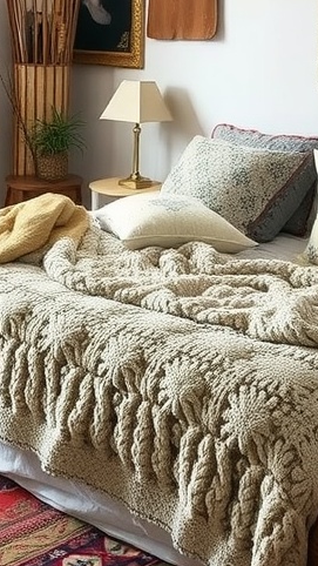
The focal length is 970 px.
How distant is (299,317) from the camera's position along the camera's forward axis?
2367 millimetres

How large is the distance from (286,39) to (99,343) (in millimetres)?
2053

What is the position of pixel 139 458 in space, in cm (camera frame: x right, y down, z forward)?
(-5, 40, 231)

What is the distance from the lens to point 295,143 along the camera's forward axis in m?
3.81

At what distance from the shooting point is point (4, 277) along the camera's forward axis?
9.31 ft

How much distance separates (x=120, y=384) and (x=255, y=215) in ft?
4.63

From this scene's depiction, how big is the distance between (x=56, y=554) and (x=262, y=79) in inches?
91.9

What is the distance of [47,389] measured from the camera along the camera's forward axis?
8.29ft

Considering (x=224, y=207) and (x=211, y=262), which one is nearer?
(x=211, y=262)

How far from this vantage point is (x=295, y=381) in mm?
2137

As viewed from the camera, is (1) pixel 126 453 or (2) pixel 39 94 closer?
(1) pixel 126 453

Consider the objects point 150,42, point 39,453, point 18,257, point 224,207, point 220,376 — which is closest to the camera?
point 220,376

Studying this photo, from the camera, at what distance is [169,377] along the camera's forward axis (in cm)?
225

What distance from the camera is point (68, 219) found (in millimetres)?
3269

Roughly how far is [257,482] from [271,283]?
78 cm

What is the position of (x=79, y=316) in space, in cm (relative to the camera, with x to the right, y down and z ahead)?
(-20, 8, 250)

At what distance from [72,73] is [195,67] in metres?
0.91

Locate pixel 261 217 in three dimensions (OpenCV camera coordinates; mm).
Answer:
(378, -242, 3596)

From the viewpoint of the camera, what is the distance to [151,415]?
2.28 metres

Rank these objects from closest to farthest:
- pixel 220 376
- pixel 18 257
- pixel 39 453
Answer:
pixel 220 376 → pixel 39 453 → pixel 18 257

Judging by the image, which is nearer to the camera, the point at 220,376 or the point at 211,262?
the point at 220,376

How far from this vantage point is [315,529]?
214 centimetres

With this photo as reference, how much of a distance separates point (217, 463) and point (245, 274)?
0.85 meters
